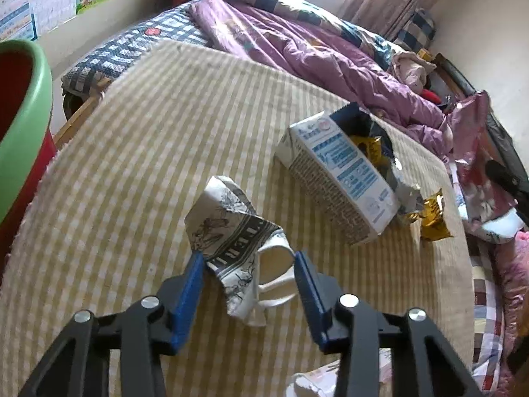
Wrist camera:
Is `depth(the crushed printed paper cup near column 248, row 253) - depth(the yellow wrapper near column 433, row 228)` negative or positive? negative
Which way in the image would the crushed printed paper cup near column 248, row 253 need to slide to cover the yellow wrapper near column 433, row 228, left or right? right
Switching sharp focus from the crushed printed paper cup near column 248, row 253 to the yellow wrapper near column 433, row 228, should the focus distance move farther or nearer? farther
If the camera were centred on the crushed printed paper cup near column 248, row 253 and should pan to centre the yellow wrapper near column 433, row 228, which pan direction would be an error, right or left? left
